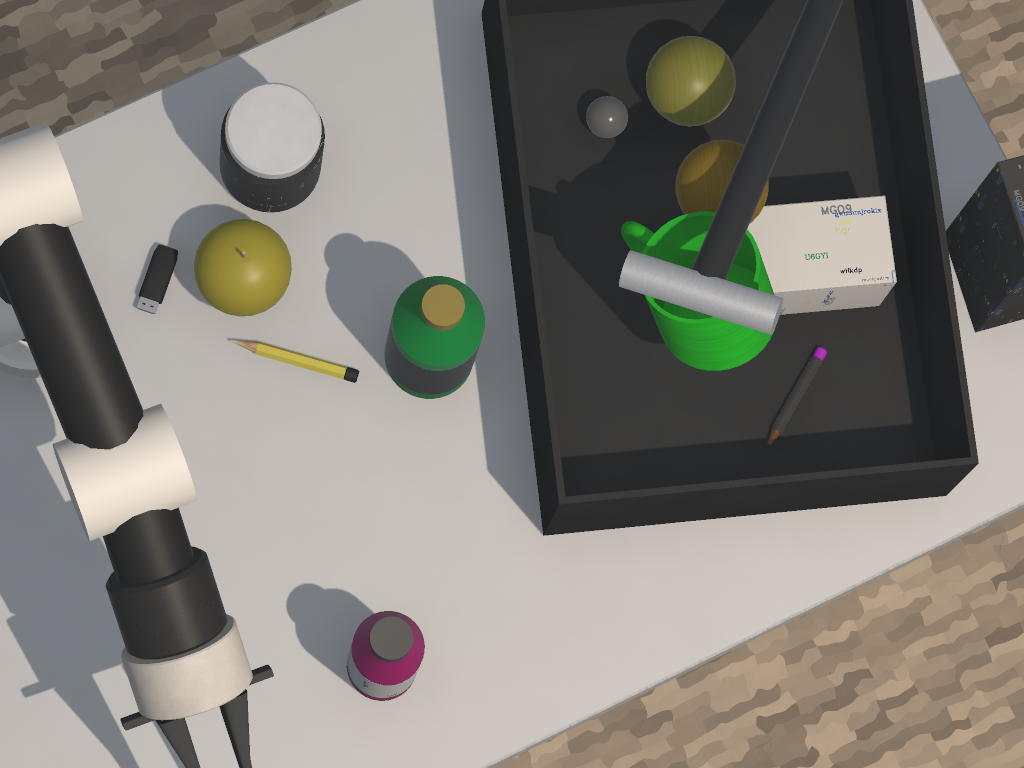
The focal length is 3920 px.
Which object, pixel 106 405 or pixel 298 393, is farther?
pixel 298 393

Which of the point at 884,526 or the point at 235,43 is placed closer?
the point at 884,526

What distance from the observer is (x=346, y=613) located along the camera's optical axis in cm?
282.9

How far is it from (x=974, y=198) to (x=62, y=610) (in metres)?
0.72

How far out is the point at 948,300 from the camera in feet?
9.17

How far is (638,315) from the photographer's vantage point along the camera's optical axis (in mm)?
2894

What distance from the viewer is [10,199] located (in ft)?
8.37

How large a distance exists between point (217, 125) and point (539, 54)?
0.25 m

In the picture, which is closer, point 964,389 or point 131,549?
point 131,549

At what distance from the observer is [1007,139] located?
377.2 cm

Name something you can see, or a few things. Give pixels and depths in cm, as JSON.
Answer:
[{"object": "hammer", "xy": [741, 196], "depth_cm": 272.8}]

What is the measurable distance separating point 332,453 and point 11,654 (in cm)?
27.3

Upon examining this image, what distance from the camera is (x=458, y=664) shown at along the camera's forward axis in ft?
9.28

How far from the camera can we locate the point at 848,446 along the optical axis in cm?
288.5

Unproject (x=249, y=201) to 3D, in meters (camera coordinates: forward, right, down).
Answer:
(2.867, -0.192, -0.133)

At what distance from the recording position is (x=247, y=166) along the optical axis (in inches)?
110.06

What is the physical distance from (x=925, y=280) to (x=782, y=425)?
149 millimetres

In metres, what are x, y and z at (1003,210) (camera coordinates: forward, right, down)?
(2.755, 0.345, -0.122)
